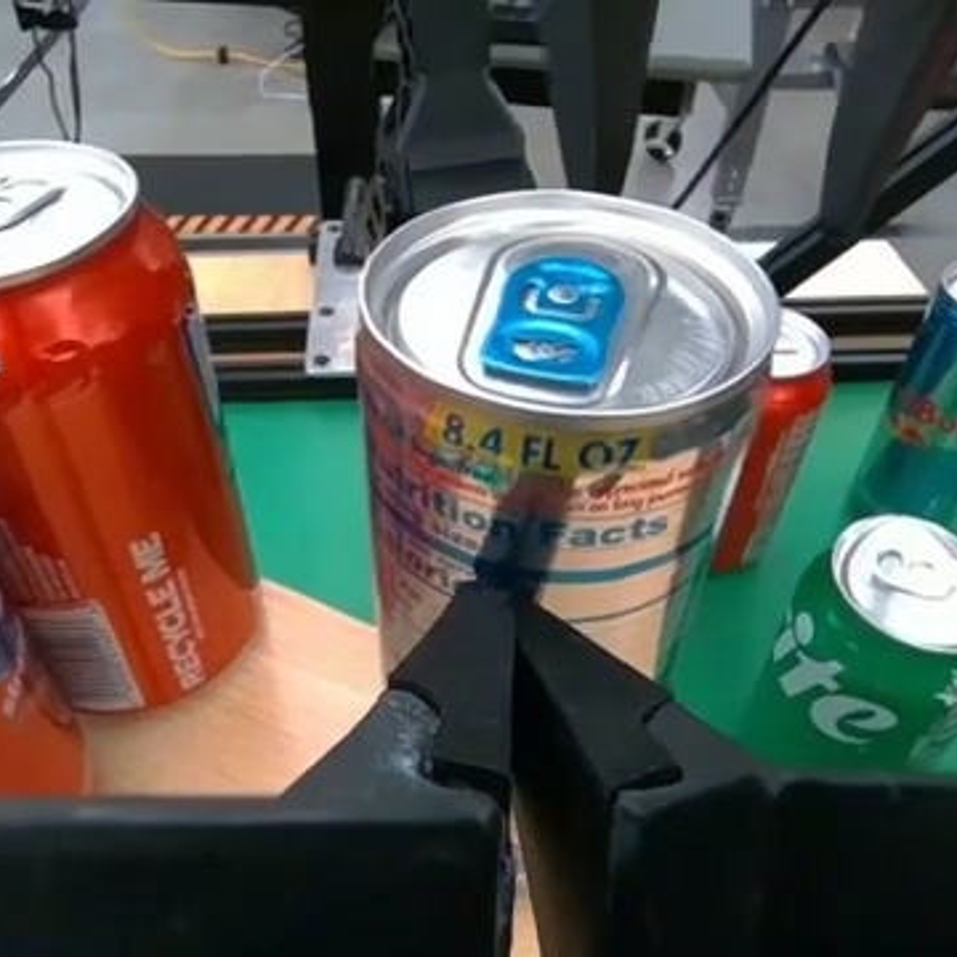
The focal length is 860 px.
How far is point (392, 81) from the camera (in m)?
0.865
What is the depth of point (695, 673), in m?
0.392
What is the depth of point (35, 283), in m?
0.141
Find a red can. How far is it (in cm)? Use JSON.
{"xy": [798, 386], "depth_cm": 35.7}
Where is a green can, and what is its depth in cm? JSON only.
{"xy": [886, 660], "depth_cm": 26.3}
